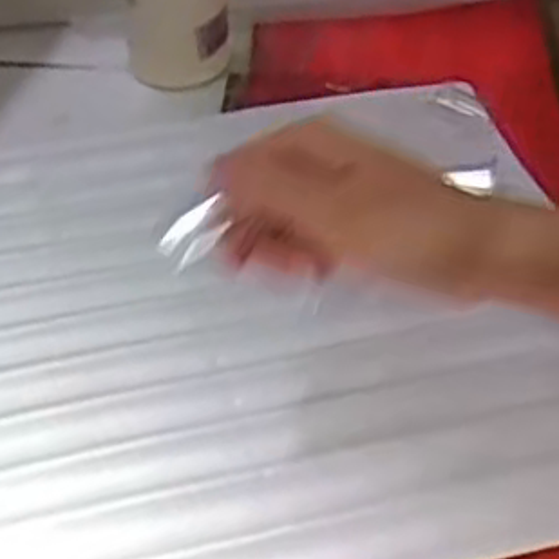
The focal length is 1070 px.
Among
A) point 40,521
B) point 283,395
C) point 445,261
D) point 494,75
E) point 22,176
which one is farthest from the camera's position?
point 494,75

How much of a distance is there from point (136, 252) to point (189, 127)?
113 mm

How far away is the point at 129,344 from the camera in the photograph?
1.654 feet

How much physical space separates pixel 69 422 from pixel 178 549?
8.0 cm

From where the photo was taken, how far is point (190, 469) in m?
0.46

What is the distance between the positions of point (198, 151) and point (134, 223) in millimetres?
67

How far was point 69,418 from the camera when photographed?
477 millimetres

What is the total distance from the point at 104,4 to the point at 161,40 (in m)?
0.06

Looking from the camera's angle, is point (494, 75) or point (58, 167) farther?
point (494, 75)

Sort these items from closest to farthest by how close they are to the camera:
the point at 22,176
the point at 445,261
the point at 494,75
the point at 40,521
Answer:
1. the point at 445,261
2. the point at 40,521
3. the point at 22,176
4. the point at 494,75

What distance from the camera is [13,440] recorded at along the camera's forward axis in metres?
0.47

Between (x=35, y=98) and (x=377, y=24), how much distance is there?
0.23m

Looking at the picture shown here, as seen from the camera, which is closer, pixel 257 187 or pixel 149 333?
pixel 257 187

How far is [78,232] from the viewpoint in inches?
22.12

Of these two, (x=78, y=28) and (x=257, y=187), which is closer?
(x=257, y=187)

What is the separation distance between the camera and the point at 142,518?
44.2 cm

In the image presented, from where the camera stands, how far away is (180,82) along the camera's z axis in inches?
26.51

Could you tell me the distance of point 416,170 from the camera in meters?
0.38

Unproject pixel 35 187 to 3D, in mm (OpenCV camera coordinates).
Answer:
(-139, -52, 599)

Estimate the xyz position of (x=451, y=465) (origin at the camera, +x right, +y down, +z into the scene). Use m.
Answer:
(0.072, 0.078, 0.459)

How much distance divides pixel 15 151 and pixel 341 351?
9.90 inches

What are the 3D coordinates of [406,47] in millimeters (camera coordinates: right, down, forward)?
(82, -151, 692)

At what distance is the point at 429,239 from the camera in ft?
1.22
